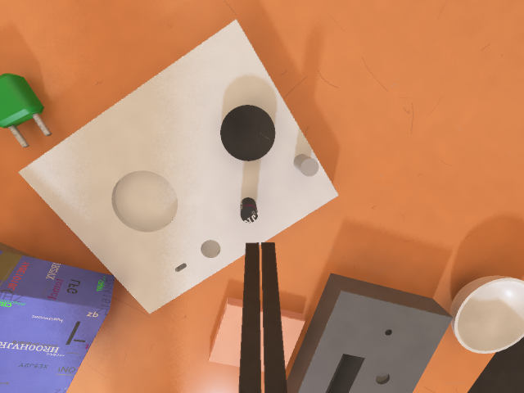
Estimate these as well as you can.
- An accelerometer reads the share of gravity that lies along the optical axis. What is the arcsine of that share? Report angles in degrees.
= 74
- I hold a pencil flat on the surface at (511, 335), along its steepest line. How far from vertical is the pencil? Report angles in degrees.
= 19
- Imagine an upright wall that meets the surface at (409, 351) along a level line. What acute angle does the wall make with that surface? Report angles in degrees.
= 90
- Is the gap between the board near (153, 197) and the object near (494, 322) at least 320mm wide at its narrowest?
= no
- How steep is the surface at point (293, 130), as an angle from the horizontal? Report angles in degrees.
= 0
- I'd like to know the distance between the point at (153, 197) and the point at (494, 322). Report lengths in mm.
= 348
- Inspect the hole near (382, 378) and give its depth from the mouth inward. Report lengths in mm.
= 3
